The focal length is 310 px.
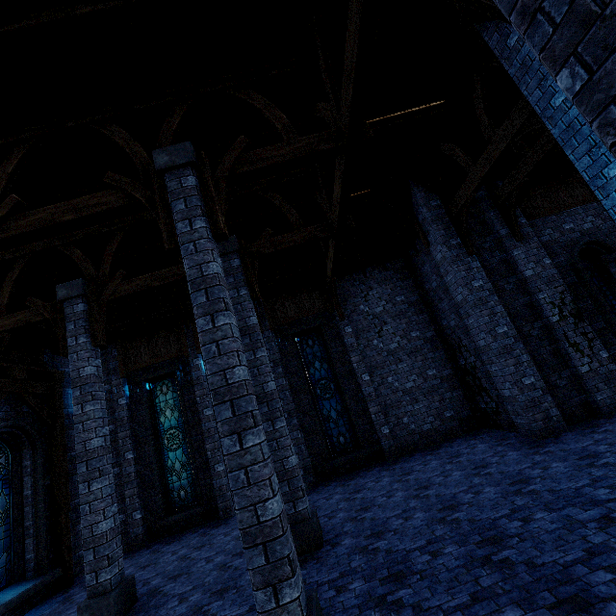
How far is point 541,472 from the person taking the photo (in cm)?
615

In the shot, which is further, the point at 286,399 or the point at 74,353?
the point at 286,399

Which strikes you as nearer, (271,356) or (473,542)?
(473,542)

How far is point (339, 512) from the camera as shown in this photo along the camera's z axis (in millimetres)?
7559

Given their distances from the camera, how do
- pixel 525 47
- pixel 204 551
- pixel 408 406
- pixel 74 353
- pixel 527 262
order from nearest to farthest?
pixel 525 47 < pixel 74 353 < pixel 204 551 < pixel 527 262 < pixel 408 406

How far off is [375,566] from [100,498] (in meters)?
5.58

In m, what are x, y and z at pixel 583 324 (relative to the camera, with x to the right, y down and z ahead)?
(7.83, 0.48, 8.75)

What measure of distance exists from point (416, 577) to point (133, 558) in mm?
9334

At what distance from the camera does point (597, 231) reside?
9.92m

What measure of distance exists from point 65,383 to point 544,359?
52.0ft

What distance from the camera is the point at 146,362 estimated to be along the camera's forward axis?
472 inches

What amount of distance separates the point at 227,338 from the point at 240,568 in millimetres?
5350

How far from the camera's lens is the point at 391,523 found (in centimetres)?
610

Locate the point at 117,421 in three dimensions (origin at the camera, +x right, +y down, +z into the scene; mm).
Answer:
(-7016, 4174, 11367)

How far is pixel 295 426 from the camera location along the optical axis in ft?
36.6

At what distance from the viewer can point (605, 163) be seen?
462 cm

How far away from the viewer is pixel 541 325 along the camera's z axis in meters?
9.06

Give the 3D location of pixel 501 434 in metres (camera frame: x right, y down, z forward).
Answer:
(5.99, 3.91, 9.51)

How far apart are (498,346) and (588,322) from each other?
2751 mm

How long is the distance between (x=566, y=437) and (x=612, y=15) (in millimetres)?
8954

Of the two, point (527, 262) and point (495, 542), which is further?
point (527, 262)

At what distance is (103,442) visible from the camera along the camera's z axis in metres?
6.89

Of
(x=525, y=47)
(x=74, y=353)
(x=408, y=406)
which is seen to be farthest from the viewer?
(x=408, y=406)
